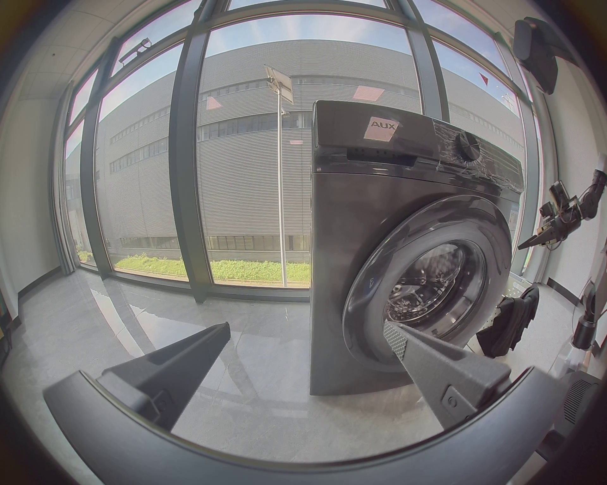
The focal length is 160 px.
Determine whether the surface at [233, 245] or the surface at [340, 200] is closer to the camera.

The surface at [340, 200].

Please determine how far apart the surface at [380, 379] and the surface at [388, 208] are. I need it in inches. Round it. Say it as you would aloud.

Twenty-two inches.

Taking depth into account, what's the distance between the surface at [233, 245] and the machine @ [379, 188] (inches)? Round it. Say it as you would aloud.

Thirty-seven inches.

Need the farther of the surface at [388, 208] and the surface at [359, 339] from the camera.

The surface at [359, 339].

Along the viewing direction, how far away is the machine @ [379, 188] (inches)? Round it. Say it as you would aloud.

Ten inches.

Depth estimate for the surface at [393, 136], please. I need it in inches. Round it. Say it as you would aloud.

Eight inches.

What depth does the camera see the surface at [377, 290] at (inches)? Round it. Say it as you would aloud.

Eleven inches.

